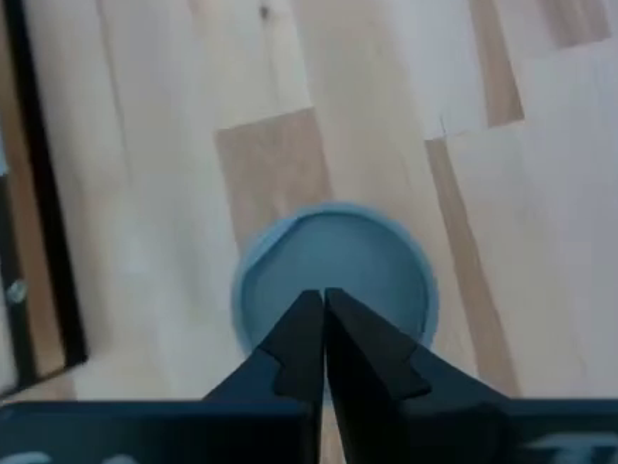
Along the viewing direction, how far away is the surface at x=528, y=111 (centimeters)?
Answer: around 20.6 centimeters
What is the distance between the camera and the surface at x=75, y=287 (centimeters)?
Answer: around 20.4 centimeters
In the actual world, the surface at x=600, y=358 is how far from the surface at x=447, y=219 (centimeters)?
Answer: around 8.6 centimeters
